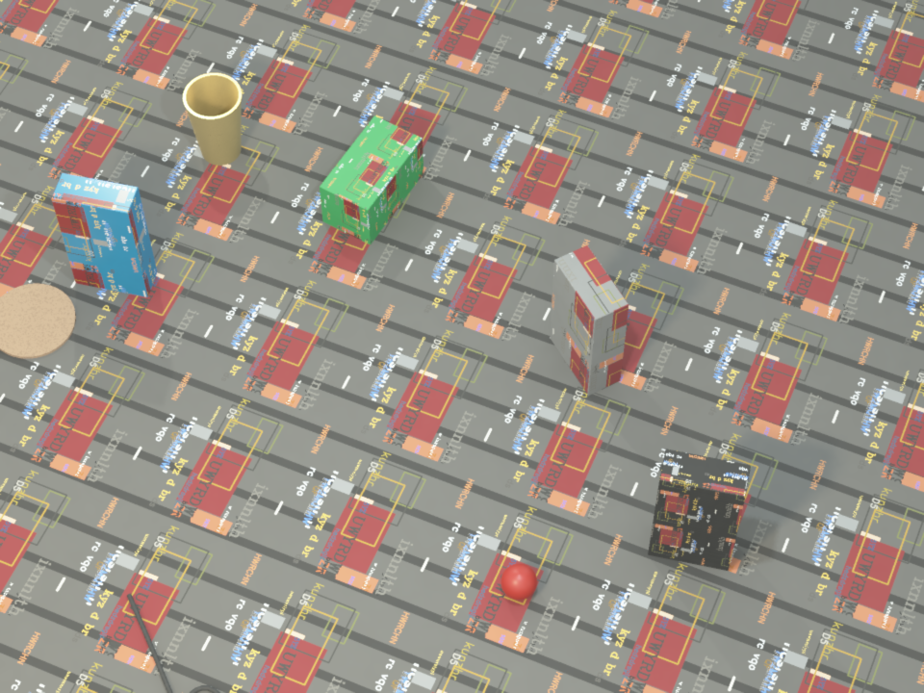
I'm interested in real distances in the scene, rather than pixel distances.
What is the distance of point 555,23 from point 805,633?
0.89 m

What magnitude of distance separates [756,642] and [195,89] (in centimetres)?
94.2

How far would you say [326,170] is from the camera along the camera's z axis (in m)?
2.61

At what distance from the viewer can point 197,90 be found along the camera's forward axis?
2.56 m

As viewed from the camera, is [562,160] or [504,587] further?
[562,160]

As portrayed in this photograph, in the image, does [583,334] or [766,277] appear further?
[766,277]

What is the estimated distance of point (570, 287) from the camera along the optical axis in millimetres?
2326

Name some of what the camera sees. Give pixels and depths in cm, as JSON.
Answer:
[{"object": "box", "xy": [698, 509], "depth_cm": 221.2}, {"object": "ball", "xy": [519, 581], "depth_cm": 226.6}]

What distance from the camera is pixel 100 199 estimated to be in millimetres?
2371

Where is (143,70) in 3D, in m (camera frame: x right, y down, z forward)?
(-0.406, -0.352, 2.692)

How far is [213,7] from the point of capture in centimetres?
274.8

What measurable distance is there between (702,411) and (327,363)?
43.7 centimetres

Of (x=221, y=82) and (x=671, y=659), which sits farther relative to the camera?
(x=221, y=82)

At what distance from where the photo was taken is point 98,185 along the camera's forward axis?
238.2 centimetres

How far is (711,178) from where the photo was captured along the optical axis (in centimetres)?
259.7

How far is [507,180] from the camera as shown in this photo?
2597 mm

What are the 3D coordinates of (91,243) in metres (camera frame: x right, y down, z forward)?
(-0.427, -0.118, 2.435)

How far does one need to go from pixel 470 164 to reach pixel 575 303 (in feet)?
1.14
